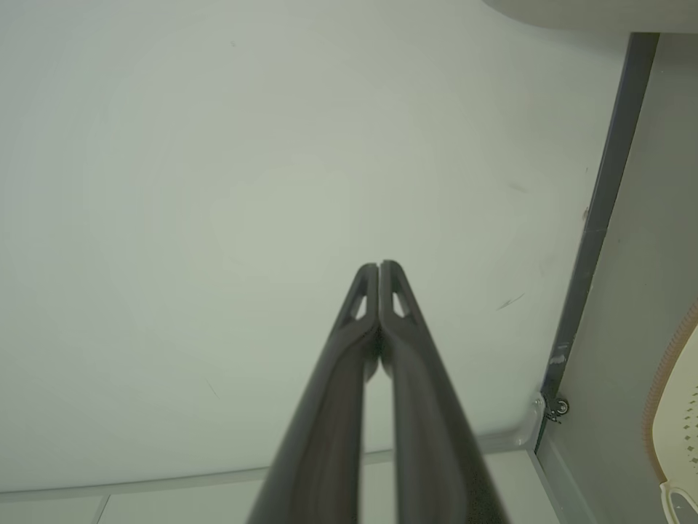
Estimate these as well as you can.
### Distance from the spot at (462, 122) to the spot at (113, 169)? Answer in millimeters.
508 millimeters

### How much depth separates the spot at (113, 169) from the spot at (606, 367)? Answer in millimeters.
161 millimeters

### At what distance from the camera does the spot at (102, 459) appear? Answer in millimeters.
863 millimeters

### i need the depth for the spot at (462, 122)
Answer in millimeters.
530 millimeters

### Of the two, the spot at (480, 197) and the spot at (50, 29), which one is farther back?
the spot at (480, 197)

### I want to know how far the spot at (58, 106) is from the camera. Answer in millimeters.
454 millimeters

### What distance separates the spot at (50, 29) from the spot at (58, 106)? Answer in millimeters.
88 millimeters

### how far is the spot at (102, 459) from the spot at (480, 197) in real life
Answer in millimeters.
1037 millimeters

